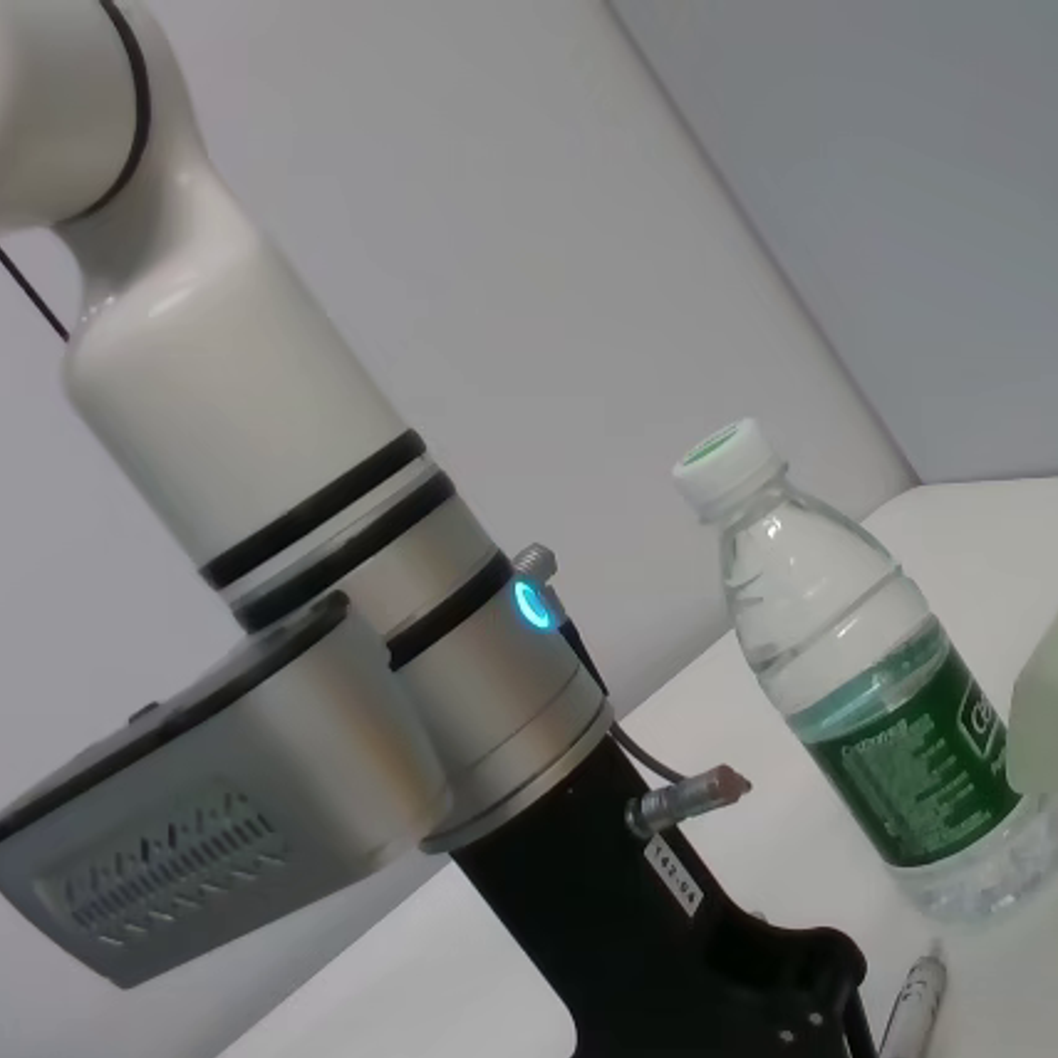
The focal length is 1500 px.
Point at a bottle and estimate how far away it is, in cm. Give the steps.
Location: (861, 697)
Endpoints: (708, 440), (1017, 904)
Span in the image = √((1017 - 708)² + (904 - 440)²) = 557 px
Real span ≈ 18.0 cm
Distance = focal length · real span / span in the image = 1500 · 18.0 / 557 = 48.5 cm
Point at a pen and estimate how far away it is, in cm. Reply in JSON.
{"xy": [910, 1031], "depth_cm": 44.6}
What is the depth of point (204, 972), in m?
0.831
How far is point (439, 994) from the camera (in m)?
0.699
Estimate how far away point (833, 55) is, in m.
0.728
